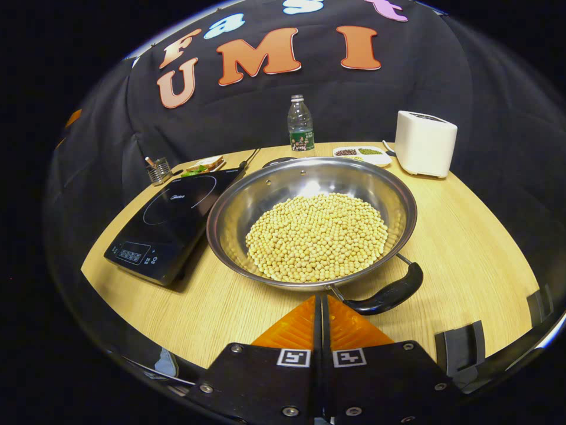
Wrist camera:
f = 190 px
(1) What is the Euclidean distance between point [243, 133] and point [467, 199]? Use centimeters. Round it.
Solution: About 83 centimeters, straight-line.
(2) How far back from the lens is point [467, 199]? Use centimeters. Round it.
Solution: Estimated at 25 centimeters.
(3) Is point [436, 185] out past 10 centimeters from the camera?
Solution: Yes.
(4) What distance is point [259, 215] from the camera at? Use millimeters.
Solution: About 293 millimeters.
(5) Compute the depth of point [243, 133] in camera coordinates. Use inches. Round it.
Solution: About 30 inches from the camera.
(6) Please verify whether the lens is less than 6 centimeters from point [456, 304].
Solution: No.
